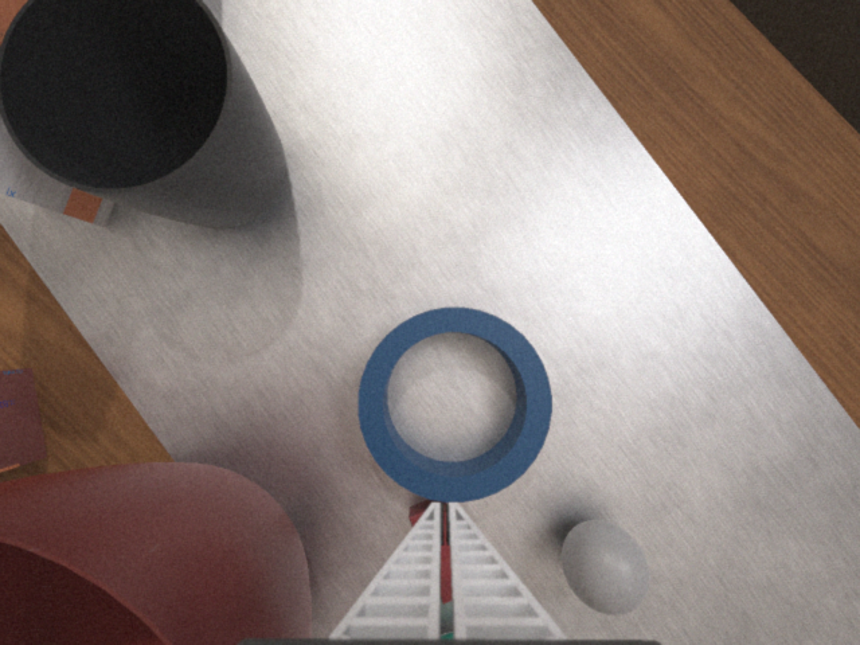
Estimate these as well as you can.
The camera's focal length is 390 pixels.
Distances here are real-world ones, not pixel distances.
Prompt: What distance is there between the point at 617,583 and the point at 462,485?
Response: 8.4 centimeters

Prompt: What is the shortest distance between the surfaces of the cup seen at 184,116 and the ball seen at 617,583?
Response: 24.5 centimeters

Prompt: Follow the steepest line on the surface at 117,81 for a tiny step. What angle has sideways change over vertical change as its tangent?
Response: 6°

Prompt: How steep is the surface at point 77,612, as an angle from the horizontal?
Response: 0°

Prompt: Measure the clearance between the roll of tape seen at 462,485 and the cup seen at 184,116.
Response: 10.0 centimeters

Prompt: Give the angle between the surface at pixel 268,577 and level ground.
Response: 80°

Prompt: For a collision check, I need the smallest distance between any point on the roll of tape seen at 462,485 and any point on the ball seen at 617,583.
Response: 4.4 centimeters

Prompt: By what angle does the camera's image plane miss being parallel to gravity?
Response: 88°

